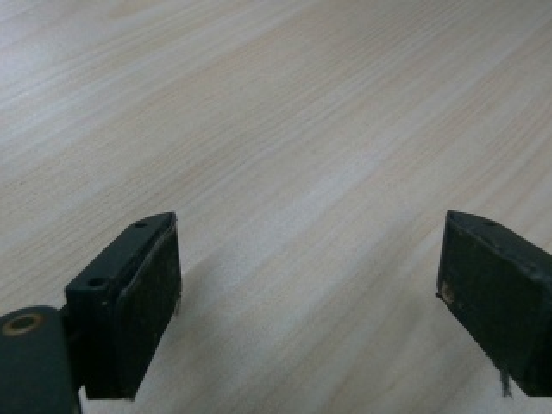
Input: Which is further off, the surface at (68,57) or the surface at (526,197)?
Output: The surface at (68,57)
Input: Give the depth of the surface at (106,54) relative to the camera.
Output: Approx. 158 mm
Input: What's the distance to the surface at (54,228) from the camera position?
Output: Approx. 120 mm
